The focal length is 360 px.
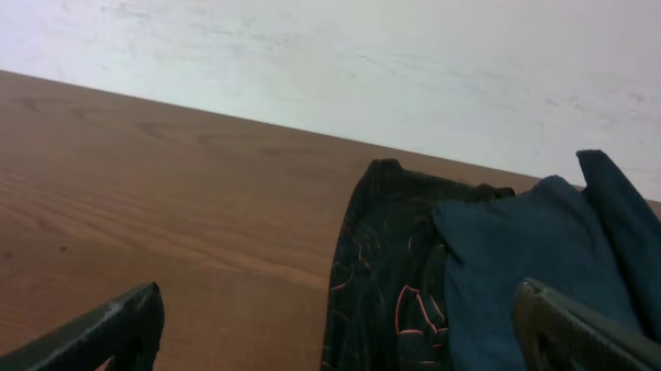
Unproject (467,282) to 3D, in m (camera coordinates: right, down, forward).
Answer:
(0.116, 0.083, 0.302)

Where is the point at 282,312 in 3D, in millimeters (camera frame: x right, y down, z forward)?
(-39, 104, 294)

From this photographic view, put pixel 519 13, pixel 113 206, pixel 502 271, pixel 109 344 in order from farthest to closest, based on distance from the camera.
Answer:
1. pixel 519 13
2. pixel 113 206
3. pixel 502 271
4. pixel 109 344

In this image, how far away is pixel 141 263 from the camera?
0.314 metres

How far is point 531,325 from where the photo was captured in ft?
0.286

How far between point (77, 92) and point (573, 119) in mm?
810

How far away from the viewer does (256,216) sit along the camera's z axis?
1.293ft

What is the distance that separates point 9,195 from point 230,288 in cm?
25.9

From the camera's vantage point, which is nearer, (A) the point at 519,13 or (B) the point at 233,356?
(B) the point at 233,356

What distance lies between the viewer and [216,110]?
2.022 feet

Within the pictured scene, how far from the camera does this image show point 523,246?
32.1cm

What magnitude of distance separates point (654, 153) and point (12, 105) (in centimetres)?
98.6

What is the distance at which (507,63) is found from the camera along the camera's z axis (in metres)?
0.508

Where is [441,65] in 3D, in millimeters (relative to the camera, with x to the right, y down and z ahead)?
(165, -178, 521)

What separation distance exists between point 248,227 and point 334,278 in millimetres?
111

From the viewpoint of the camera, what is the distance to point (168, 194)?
40.3cm

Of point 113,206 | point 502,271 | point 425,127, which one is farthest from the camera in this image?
point 425,127

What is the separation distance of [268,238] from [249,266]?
43 millimetres

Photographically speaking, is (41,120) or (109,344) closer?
(109,344)

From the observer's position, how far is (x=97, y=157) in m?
0.446

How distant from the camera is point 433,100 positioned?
54.9cm

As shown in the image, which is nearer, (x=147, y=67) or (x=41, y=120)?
(x=41, y=120)

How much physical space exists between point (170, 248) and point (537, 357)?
0.320 m
